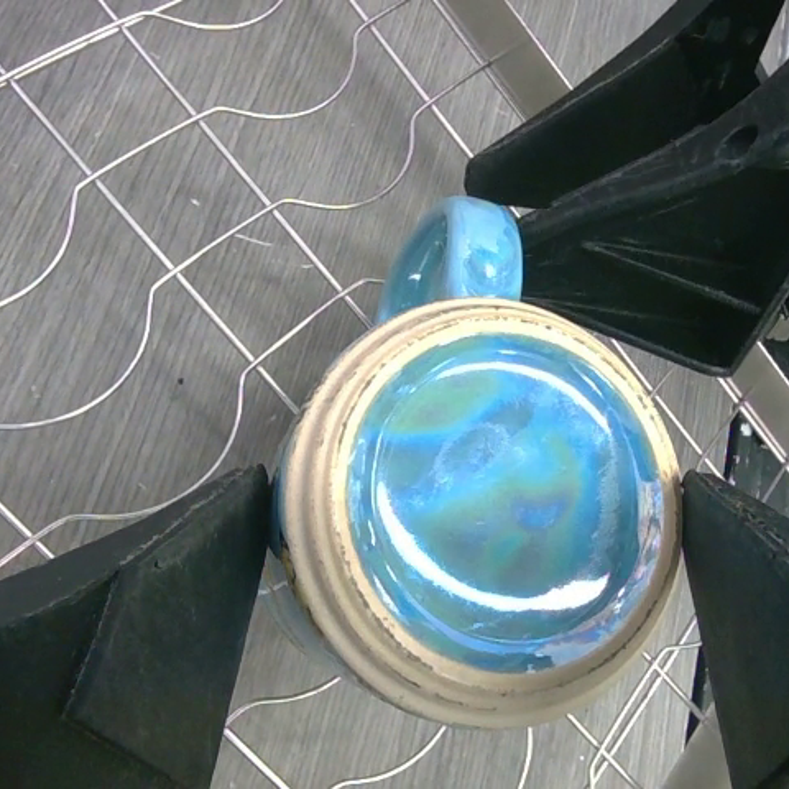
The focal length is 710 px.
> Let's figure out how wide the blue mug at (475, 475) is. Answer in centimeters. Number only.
7.7
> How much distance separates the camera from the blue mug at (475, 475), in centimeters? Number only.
13.6
